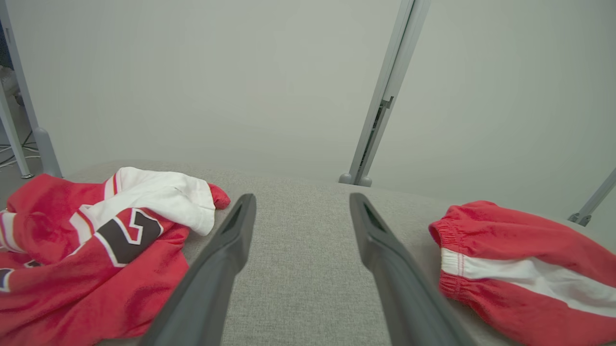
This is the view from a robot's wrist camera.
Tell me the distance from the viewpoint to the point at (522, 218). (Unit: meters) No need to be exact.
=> 0.24 meters
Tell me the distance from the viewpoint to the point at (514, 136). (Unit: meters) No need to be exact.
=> 0.73 meters
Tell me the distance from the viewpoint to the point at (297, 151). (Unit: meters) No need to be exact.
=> 0.73 meters
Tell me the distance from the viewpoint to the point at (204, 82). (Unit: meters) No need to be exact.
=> 0.62 meters
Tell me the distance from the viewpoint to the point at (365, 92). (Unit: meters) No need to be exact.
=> 0.66 meters
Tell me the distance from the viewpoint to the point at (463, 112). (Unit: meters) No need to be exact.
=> 0.69 meters
